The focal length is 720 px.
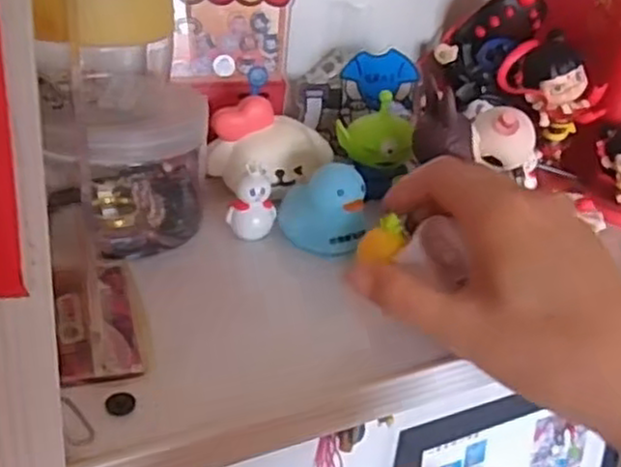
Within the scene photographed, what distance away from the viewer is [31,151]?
0.17 m

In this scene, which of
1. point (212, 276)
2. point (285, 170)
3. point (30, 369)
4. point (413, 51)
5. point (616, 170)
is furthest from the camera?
point (413, 51)

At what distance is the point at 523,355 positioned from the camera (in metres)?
0.26

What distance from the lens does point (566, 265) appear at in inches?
10.25

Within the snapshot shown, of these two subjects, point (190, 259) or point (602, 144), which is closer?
point (190, 259)

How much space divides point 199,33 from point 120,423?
229mm

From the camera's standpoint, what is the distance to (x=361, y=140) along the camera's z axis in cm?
38.8

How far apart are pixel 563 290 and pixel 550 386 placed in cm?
3.4

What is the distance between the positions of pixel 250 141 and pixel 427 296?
0.15 metres

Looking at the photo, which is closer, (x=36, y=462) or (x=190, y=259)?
(x=36, y=462)

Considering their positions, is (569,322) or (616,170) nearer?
(569,322)

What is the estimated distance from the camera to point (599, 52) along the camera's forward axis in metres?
0.45

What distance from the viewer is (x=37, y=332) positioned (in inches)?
7.62

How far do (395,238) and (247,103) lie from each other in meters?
0.12

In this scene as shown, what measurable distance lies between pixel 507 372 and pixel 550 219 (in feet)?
0.20

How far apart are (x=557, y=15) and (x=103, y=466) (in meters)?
0.39

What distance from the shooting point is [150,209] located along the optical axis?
0.35m

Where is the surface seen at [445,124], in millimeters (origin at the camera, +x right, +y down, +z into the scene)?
(65, -52, 341)

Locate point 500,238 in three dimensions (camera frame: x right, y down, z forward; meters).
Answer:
(0.071, 0.002, 0.267)

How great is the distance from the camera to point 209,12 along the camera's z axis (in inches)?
15.39

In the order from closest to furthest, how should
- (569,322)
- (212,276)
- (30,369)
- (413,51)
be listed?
1. (30,369)
2. (569,322)
3. (212,276)
4. (413,51)

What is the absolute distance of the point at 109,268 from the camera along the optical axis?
319 millimetres

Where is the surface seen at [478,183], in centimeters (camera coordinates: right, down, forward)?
(6.6, -2.0, 27.7)
